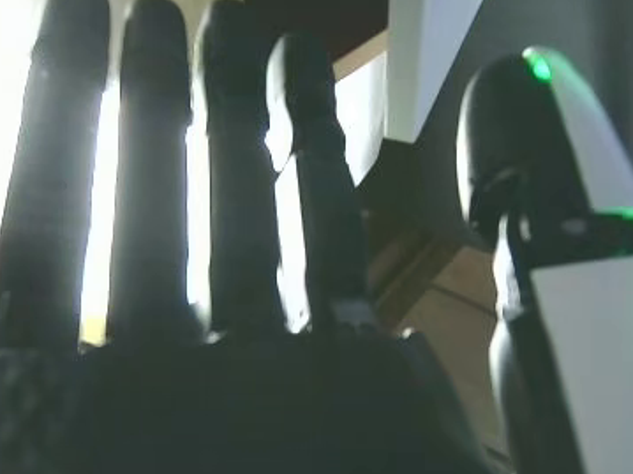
how far is the spot at <561, 43> from the spot at <510, 27> in real life
(in cm) Just the number. 7
Check whether the distance from the camera to the spot at <510, 27> exceeds 50 centimetres. yes
Camera distance of the spot at <524, 27> (cm)? Just the number. 82
How far from the camera would you say the spot at <626, 110> is (cm)? Just the number. 80
Checking: how far is the spot at <561, 43> from my camera right now (cm)? Just the number. 80
